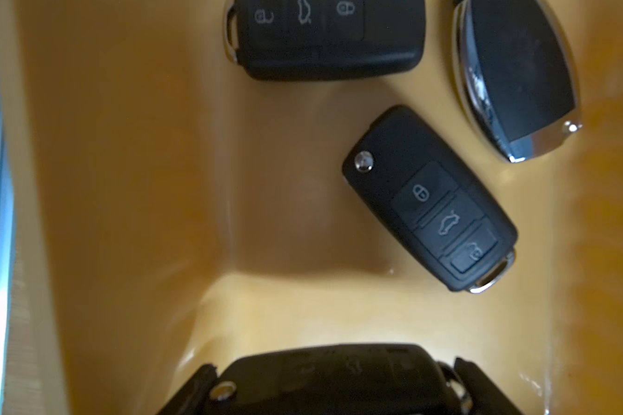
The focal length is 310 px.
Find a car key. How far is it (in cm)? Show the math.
Position in the image: (407, 174)
Opposite edges: (367, 132), (500, 277)
Apparent span = √((500 − 367)² + (277 − 132)²) = 197 px
True span ≈ 6.9 cm
Depth = focal length × true span / apparent span = 310 × 6.9 / 197 = 10.9 cm
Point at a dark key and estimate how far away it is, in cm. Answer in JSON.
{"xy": [345, 407], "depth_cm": 6.3}
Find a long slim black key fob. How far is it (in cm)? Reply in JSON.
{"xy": [516, 89], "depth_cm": 10.8}
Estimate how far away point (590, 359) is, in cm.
11.8
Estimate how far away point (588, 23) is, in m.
0.111
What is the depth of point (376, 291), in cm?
12.7
